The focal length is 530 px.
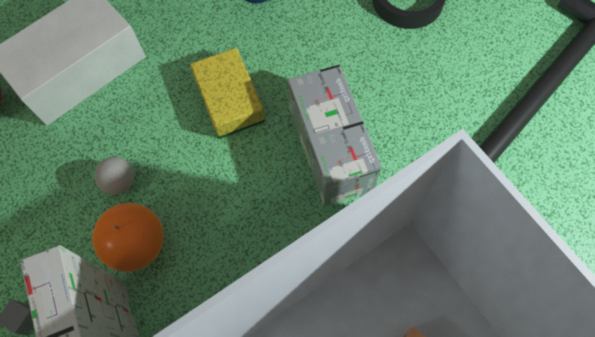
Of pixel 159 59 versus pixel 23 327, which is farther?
pixel 159 59

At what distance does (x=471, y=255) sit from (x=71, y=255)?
13.94 inches

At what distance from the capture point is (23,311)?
0.543m

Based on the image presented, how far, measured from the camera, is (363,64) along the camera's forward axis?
0.676m

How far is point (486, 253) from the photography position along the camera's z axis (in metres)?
0.465

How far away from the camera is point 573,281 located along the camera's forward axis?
1.208 feet

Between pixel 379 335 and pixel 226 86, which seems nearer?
pixel 379 335

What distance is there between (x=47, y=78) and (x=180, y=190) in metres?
0.195

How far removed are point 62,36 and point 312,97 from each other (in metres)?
0.305

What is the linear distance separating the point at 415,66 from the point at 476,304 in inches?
11.71

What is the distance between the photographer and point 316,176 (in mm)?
589

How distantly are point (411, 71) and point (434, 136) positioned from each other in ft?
0.303

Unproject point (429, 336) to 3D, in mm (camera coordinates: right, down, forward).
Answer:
(135, 172, 547)

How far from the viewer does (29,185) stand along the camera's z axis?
0.623 m

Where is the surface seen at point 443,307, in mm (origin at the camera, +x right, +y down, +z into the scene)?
(152, 145, 558)

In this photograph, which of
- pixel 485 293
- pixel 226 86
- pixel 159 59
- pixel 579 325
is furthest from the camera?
pixel 159 59

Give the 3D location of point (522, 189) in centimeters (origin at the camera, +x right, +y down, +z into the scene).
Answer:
(25.7, 2.4, 60.9)

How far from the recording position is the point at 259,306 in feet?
1.489

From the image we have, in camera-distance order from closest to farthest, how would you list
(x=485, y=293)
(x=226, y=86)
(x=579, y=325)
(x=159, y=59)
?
(x=579, y=325) < (x=485, y=293) < (x=226, y=86) < (x=159, y=59)

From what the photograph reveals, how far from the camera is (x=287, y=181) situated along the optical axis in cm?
61.8

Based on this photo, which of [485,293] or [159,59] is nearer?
[485,293]

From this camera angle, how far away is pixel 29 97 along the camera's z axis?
59.9cm

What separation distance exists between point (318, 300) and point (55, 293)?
0.857 ft
